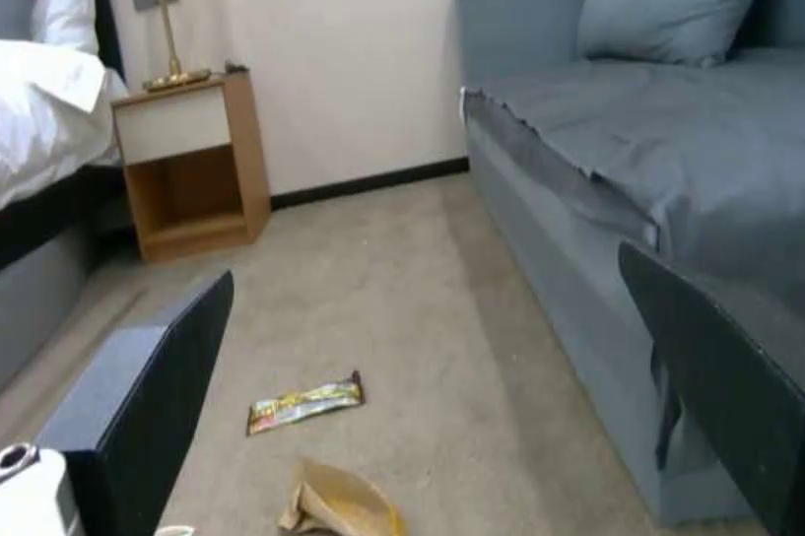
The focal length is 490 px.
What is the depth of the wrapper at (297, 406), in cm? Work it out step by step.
Physical size ≈ 20.8 cm
Opposite edges: (247, 422), (362, 386)
Size in the image = √((362 − 247)² + (422 − 386)²) = 121 px
Depth = focal length × physical size / size in the image = 490 × 20.8 / 121 = 84.2 cm
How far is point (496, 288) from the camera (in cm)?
112.0
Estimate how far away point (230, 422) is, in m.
0.87
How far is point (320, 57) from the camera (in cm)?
189.6
